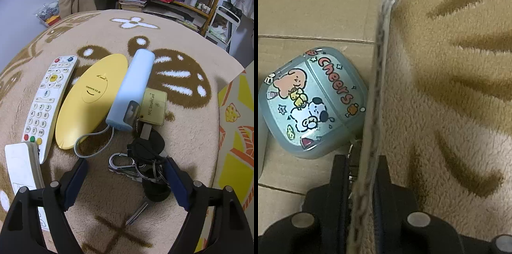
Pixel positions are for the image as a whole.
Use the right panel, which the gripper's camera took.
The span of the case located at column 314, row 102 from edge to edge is 5.7 cm.
